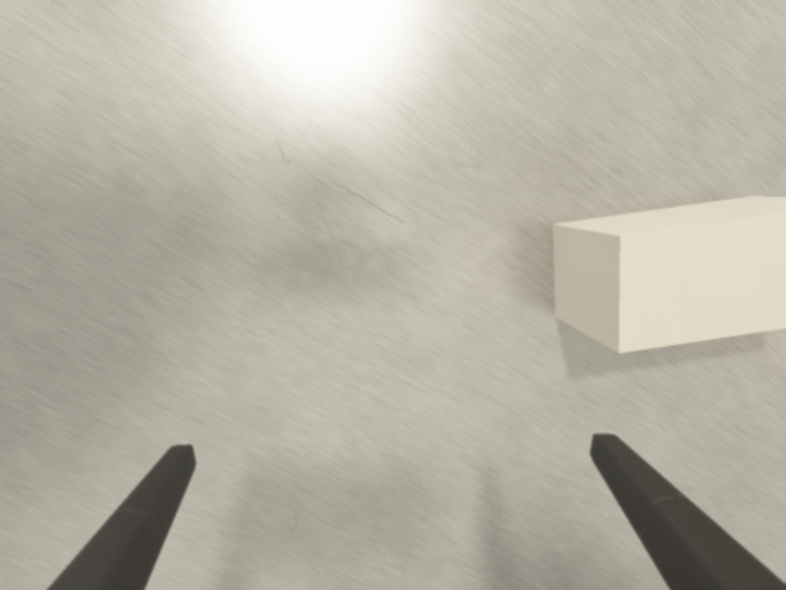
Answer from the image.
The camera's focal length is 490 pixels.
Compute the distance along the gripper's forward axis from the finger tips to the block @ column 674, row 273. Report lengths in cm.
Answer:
7.3 centimetres
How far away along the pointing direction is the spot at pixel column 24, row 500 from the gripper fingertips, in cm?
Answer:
9.2 centimetres
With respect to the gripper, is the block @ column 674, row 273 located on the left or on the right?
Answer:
right
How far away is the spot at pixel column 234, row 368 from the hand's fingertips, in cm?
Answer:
13.2 centimetres
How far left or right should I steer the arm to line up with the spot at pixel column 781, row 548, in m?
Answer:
0.236 metres right
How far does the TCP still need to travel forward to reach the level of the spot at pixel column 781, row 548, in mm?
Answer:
112 millimetres
